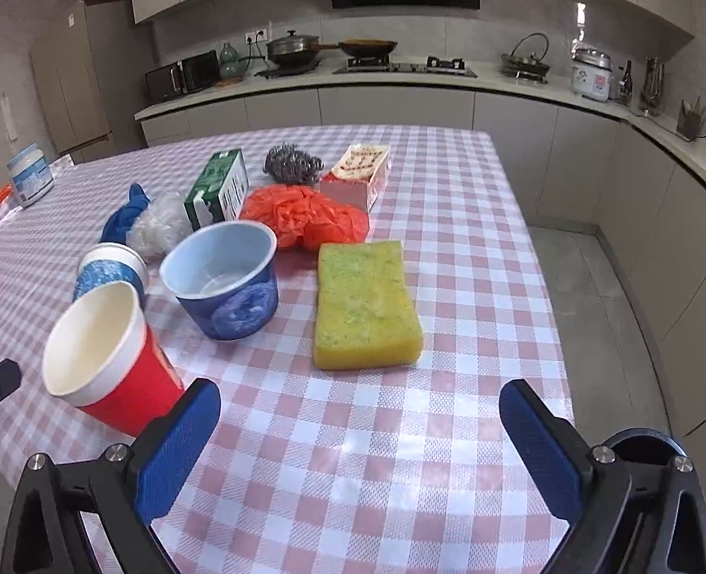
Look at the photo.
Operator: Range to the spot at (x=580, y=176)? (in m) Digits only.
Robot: 1.430
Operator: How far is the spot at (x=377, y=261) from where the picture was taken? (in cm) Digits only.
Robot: 23.6
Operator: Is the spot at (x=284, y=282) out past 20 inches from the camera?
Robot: no
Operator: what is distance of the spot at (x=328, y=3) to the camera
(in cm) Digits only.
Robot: 148.9
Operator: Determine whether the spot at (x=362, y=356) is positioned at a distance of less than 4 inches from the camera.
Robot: no
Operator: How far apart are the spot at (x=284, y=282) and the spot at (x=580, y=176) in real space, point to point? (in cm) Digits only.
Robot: 184.0
